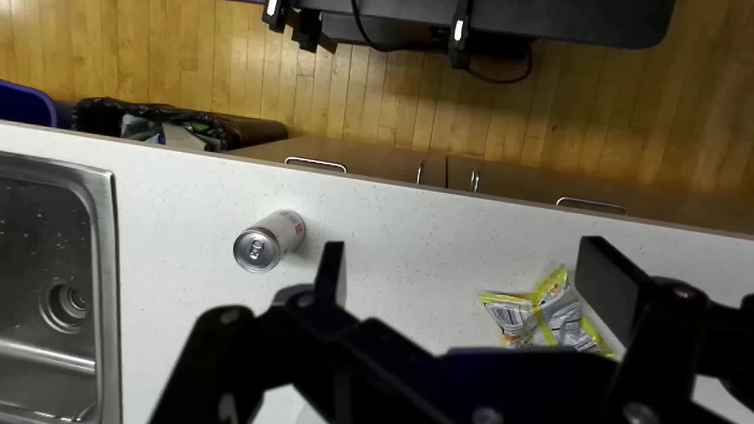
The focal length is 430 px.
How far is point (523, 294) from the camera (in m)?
0.573
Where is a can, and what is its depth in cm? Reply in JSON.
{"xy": [268, 240], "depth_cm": 50.1}
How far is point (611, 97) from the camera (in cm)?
128.9
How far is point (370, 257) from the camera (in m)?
0.596
